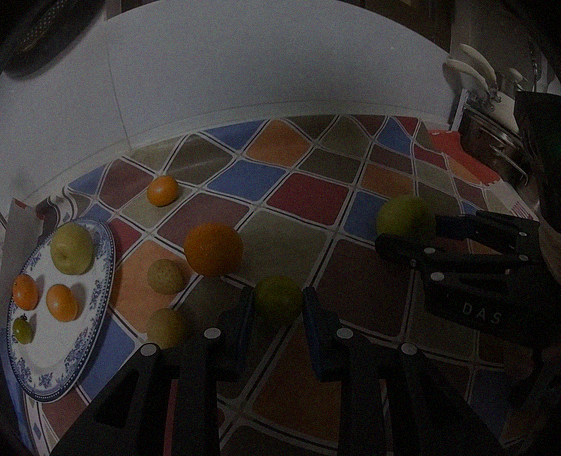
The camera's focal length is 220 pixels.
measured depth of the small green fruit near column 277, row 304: 4.1 inches
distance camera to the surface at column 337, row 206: 8.0 inches
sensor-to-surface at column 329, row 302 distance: 5.4 inches
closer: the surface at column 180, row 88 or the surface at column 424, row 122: the surface at column 180, row 88
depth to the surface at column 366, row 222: 7.4 inches
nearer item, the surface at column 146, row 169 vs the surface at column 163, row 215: the surface at column 163, row 215
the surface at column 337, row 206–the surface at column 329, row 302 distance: 4.0 inches
